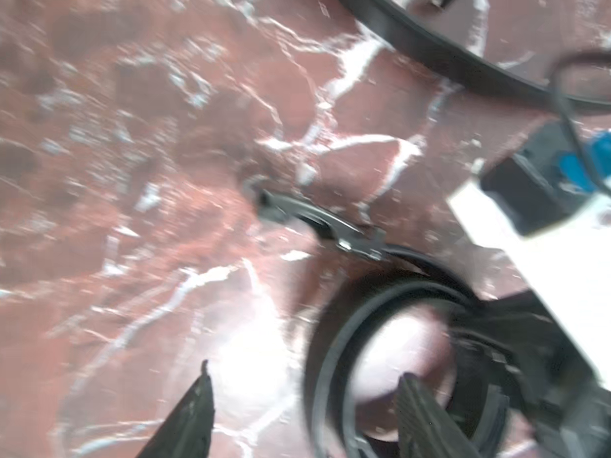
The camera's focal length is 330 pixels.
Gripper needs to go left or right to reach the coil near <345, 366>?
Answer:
The coil near <345, 366>? right.
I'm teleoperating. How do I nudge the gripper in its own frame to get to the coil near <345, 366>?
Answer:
Move 0.022 m right, 0.074 m down and 0.064 m forward.
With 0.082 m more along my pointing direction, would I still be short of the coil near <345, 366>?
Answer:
No
